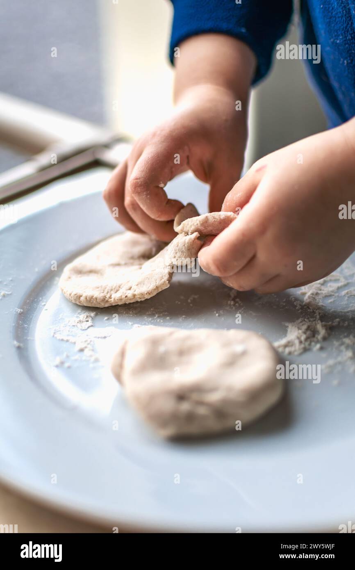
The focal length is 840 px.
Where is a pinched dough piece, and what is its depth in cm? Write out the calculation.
Position in the image: (197, 378)
Edges: (113, 372), (283, 384)
Size in pixels = √((283 - 113)² + (384 - 372)²) = 170 px
Actual size ≈ 7.2 cm
Distance from the camera = focal length · actual size / size in pixels = 840 · 7.2 / 170 = 35.6 cm
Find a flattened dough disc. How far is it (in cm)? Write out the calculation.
Position in the image: (136, 262)
Edges: (66, 295), (235, 216)
Size in pixels = √((235 - 66)² + (295 - 216)²) = 187 px
Actual size ≈ 9.4 cm
Distance from the camera = focal length · actual size / size in pixels = 840 · 9.4 / 187 = 42.2 cm
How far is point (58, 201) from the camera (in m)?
0.508
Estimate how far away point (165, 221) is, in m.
0.441
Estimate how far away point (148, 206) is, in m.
0.428
